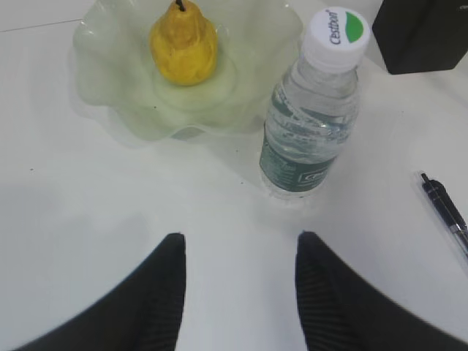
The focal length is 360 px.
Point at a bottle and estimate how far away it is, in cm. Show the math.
Position in the image: (314, 105)
Opposite edges: (275, 87), (354, 119)
Span in pixels = sqrt((354 - 275)^2 + (119 - 87)^2) = 85 px
Real span: about 5.4 cm
Distance from the camera = focal length * real span / span in pixels = 360 * 5.4 / 85 = 22.9 cm
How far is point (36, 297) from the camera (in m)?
0.29
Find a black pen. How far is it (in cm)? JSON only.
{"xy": [434, 189], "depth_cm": 32.3}
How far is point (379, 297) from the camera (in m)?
0.08
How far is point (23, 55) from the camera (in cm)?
40.4
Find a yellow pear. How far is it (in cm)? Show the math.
Position in the image: (183, 36)
Opposite edges: (160, 17), (209, 76)
Span in pixels = sqrt((209 - 160)^2 + (76 - 17)^2) = 77 px
Real span: about 7.0 cm
Distance from the camera = focal length * real span / span in pixels = 360 * 7.0 / 77 = 32.7 cm
